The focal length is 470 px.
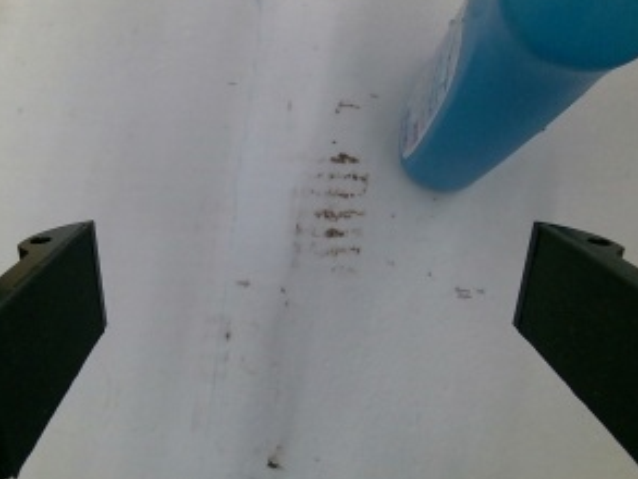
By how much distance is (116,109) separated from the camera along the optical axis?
288 mm

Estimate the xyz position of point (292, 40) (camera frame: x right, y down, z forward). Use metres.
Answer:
(-0.017, -0.125, 0.295)

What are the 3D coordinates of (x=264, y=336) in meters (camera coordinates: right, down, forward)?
(-0.032, 0.056, 0.275)

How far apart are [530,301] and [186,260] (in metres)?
0.213

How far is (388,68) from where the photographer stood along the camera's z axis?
0.294 m

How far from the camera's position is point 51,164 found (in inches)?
11.17

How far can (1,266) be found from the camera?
0.277 metres

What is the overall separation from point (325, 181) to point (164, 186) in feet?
0.324

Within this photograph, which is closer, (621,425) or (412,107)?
(621,425)

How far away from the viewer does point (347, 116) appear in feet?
0.952

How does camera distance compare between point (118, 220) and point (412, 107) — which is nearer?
point (412, 107)

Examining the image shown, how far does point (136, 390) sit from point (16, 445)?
22.1 centimetres

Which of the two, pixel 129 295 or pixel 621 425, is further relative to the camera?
pixel 129 295

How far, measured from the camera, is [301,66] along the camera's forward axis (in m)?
0.293

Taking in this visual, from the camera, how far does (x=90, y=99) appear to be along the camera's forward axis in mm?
289

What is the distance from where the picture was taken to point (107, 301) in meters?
0.275

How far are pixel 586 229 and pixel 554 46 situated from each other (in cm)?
18.2

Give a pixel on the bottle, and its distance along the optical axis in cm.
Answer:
(525, 75), 14.7 cm
